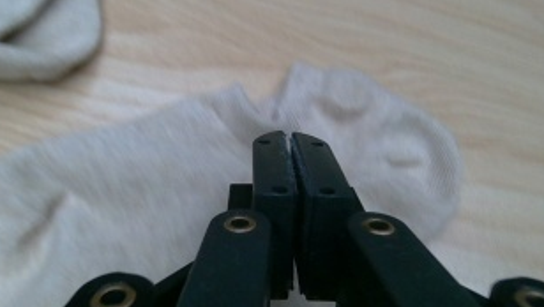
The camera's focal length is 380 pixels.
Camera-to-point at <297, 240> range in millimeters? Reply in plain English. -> It's roughly 83 mm from the lens.
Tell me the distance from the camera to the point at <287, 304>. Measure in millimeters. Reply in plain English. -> Somewhere near 113 mm.
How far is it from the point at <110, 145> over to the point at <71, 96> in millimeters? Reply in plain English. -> 27 mm
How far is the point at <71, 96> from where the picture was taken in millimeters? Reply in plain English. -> Roughly 139 mm.
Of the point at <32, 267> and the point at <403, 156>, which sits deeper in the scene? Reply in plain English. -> The point at <403, 156> is deeper.
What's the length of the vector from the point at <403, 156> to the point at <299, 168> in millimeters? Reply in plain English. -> 65 mm or so.
